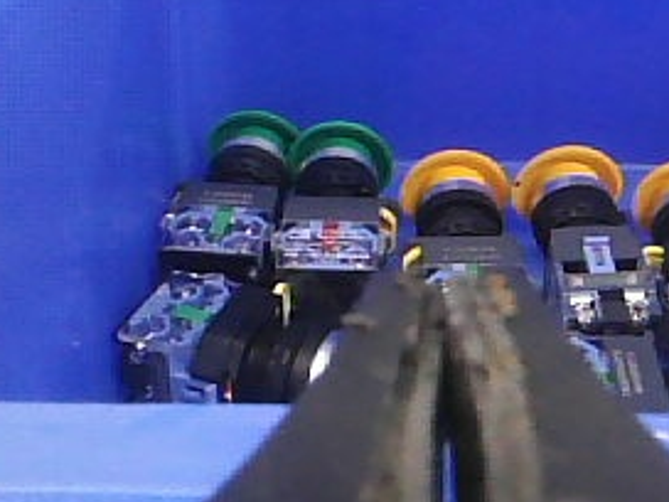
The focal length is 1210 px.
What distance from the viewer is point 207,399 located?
1.145ft

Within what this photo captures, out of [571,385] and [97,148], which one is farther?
[97,148]

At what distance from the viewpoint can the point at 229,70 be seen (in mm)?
436

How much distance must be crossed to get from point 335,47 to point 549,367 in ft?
1.149

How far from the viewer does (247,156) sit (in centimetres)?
41.8

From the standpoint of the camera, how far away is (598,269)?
1.184 feet

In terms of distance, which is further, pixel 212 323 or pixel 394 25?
pixel 394 25

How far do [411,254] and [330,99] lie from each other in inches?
3.55

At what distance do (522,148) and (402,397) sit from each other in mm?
370

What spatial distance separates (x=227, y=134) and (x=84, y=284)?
11.2 centimetres

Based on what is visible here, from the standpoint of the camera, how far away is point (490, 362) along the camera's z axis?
0.309ft

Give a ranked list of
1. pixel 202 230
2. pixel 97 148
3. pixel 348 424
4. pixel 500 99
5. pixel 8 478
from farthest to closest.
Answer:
pixel 500 99
pixel 202 230
pixel 97 148
pixel 8 478
pixel 348 424

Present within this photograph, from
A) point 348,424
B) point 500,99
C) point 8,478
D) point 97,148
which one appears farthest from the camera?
point 500,99

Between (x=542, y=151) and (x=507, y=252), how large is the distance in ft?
0.264

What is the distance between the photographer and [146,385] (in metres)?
0.359

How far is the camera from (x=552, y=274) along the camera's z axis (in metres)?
0.371

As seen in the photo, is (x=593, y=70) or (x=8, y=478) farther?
(x=593, y=70)

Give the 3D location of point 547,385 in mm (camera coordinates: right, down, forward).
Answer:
(16, 10, 90)

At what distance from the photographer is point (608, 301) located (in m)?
0.352

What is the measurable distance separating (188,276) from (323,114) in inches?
4.07

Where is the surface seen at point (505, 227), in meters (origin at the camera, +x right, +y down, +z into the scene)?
(0.057, -0.008, 0.408)

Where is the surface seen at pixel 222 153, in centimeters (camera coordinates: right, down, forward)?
(-3.8, -3.3, 42.1)

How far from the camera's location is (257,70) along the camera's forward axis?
439mm
